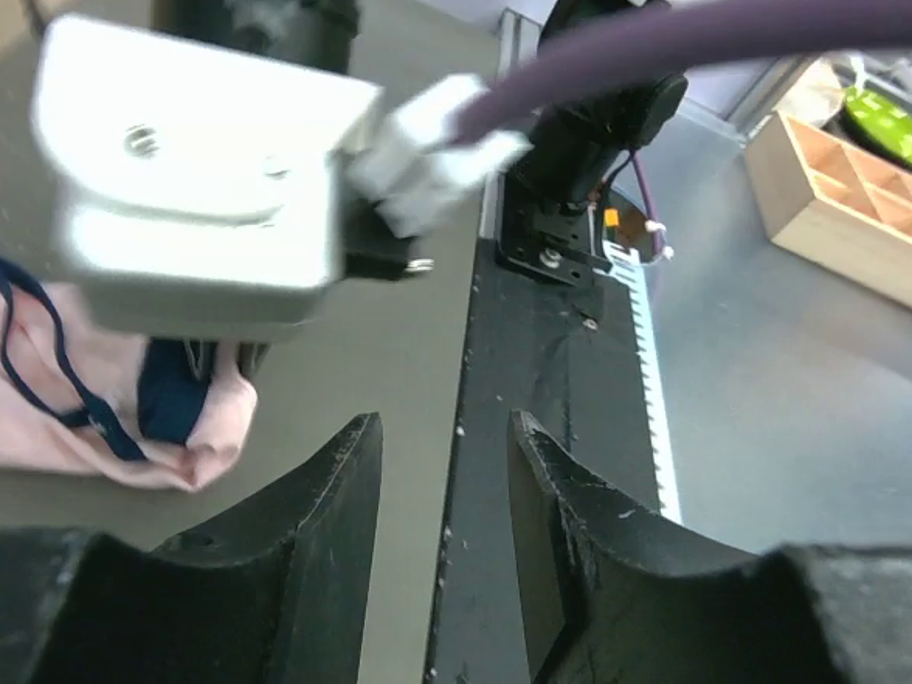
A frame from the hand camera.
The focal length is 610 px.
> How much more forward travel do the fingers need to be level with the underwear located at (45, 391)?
Around 50 mm.
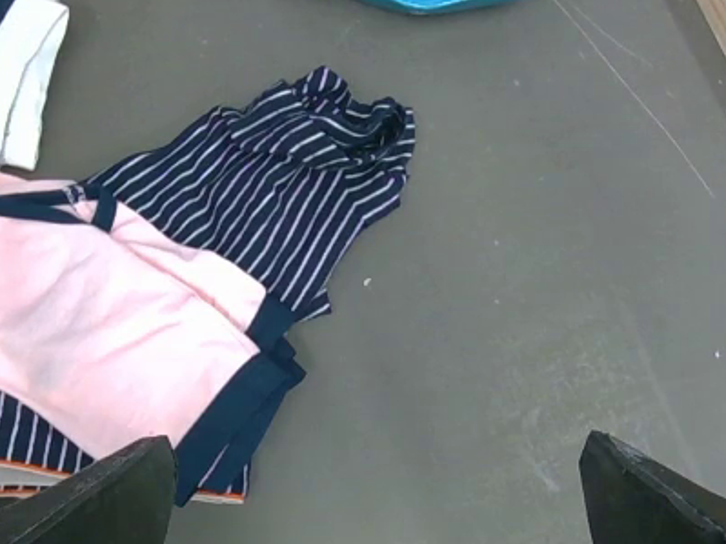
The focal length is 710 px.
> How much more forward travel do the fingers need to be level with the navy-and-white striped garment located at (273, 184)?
Around 172 mm.
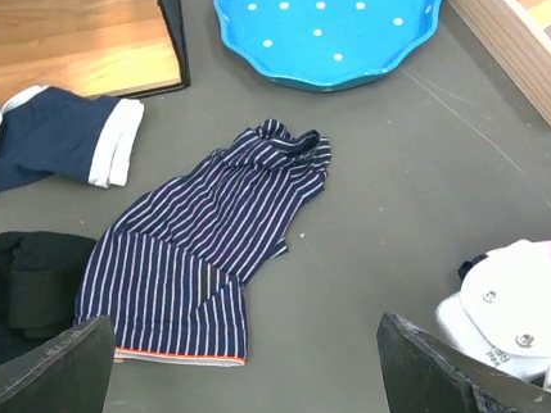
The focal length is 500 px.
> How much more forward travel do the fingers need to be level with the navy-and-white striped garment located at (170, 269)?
Around 149 mm.
